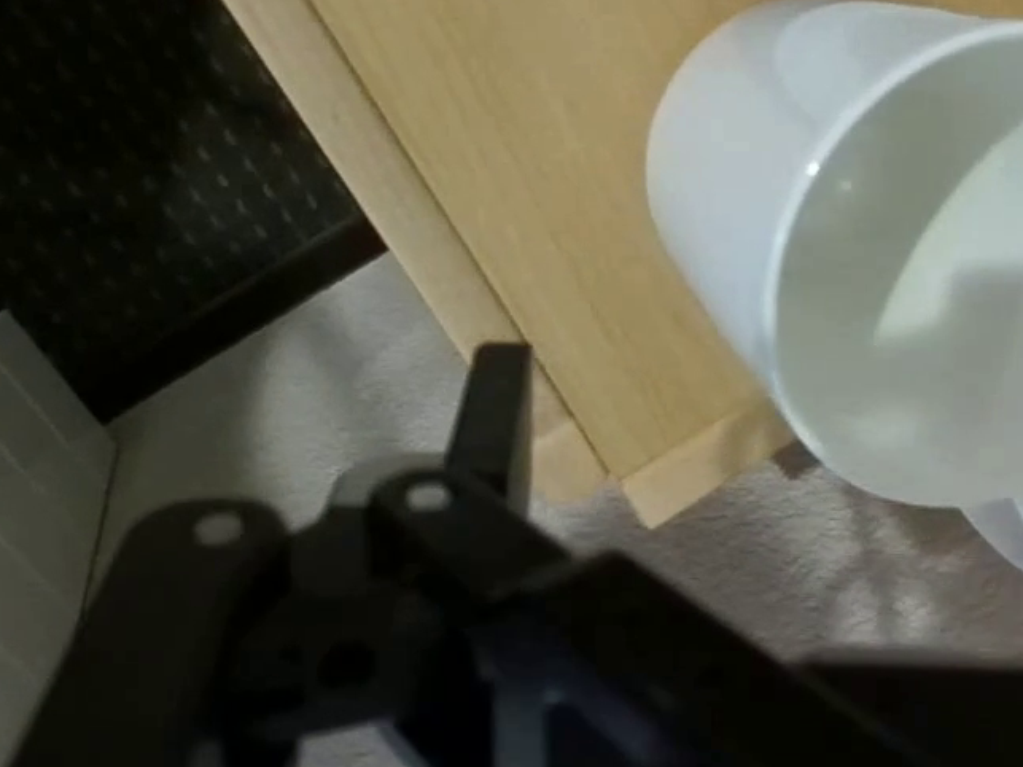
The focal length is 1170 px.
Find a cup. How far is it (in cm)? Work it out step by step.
Location: (727, 147)
Edges: (814, 454), (1018, 20)
Size in the image = √((1018 − 814)² + (454 − 20)²) = 480 px
Real size ≈ 8.6 cm
Distance from the camera = focal length × real size ÷ size in the image = 1170 × 8.6 ÷ 480 = 21.0 cm
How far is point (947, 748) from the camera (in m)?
0.083
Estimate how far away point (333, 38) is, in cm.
27.2
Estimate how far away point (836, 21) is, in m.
0.239
